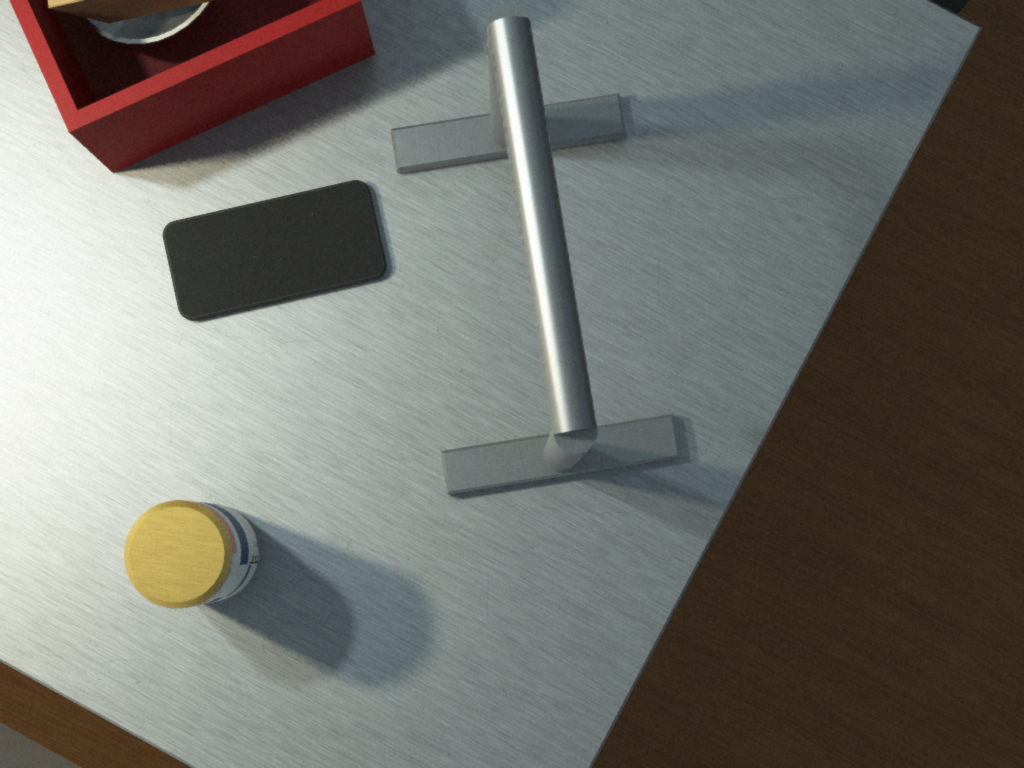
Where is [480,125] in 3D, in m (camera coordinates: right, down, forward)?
(-0.022, -0.178, 1.175)

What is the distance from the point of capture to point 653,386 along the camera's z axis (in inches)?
46.13

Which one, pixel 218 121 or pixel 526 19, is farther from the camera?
pixel 218 121

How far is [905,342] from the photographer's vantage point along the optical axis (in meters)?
1.795

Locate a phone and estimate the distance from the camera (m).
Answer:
(274, 250), 1.171 m

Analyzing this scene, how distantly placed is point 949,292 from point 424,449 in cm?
83.1

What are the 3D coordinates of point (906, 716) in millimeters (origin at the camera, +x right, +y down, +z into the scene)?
(406, 342, 1760)

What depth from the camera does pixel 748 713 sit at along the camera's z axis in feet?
5.773

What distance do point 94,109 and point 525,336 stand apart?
12.68 inches

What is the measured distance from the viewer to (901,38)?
1194mm

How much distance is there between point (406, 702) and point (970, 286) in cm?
91.0

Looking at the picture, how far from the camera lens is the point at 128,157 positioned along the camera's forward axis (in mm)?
1166

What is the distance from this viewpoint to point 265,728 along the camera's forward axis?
115.0cm

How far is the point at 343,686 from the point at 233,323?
0.259 m

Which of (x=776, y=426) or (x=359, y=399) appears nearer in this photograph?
(x=359, y=399)

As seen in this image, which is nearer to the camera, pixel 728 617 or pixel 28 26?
pixel 28 26

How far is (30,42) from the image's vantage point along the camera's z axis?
1069 millimetres

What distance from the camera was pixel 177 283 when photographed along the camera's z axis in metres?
1.169
